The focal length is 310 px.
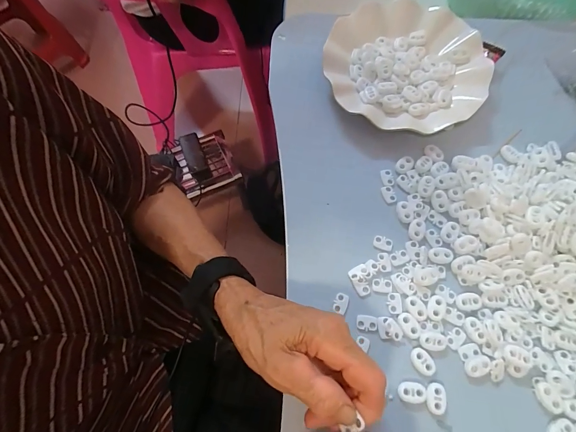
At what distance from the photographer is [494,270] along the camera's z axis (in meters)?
0.278

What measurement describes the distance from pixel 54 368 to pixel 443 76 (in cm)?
45.6

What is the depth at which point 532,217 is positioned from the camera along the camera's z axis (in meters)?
0.282

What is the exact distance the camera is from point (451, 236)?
0.292m

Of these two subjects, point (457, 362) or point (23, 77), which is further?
point (457, 362)

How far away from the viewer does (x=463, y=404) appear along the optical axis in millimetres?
247

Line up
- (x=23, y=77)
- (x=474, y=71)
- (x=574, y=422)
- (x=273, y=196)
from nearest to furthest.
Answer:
(x=23, y=77)
(x=574, y=422)
(x=474, y=71)
(x=273, y=196)

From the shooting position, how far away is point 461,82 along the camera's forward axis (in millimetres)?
345

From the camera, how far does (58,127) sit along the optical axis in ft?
0.755

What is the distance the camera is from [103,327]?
266mm

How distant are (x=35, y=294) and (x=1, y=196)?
0.218ft

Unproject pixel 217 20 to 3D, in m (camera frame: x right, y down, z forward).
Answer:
(-0.160, -0.445, 0.701)

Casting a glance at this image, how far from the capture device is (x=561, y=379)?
0.811 ft

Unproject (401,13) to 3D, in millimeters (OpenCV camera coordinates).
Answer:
(137, -245, 373)

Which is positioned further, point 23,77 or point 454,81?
point 454,81

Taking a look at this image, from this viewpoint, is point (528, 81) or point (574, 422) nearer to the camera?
point (574, 422)

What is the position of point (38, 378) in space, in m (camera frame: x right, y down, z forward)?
(-0.179, 0.117, 0.222)

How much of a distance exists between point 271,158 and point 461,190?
91.5cm

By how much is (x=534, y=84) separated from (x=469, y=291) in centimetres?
25.7

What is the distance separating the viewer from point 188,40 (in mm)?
791

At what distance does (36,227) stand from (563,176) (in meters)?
0.452

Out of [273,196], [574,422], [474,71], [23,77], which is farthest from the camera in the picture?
[273,196]

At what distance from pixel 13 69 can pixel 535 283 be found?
1.397 feet
